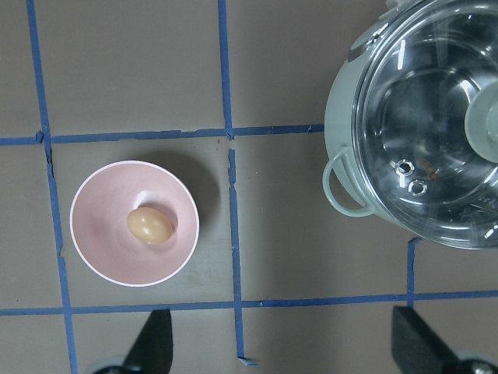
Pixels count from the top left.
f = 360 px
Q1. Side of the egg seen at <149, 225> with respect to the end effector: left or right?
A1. left

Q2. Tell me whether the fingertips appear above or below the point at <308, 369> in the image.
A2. above

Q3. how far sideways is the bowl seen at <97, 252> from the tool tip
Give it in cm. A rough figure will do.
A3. 20 centimeters left

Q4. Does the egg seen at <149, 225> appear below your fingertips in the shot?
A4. no

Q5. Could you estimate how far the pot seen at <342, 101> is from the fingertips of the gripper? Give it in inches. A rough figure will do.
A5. roughly 11 inches

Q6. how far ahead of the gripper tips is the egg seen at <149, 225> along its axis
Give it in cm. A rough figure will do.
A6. roughly 29 centimeters

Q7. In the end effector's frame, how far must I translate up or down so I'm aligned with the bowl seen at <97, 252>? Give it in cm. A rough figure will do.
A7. 5 centimeters down

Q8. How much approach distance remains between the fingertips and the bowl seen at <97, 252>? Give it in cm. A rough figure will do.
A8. roughly 28 centimeters

